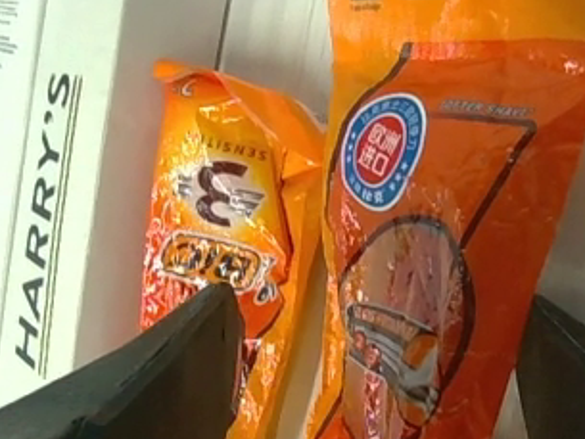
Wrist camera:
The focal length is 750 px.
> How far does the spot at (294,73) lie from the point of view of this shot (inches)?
8.1 inches
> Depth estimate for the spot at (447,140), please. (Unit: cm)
13.3 centimetres
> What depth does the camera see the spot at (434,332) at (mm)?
130 millimetres
